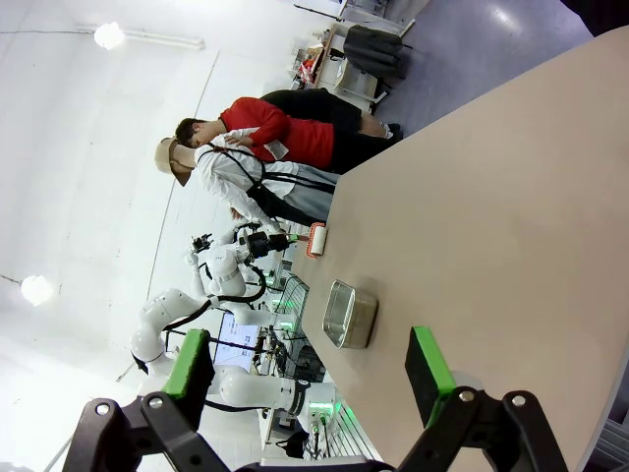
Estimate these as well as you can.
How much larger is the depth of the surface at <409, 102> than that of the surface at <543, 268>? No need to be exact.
2.8 meters
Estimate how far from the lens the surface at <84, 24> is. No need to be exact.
3.7 meters
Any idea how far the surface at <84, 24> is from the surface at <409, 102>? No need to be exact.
4.7 meters
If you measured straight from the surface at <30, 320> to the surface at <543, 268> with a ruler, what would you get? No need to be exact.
5.6 meters
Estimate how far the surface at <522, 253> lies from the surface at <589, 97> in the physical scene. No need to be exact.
0.2 meters
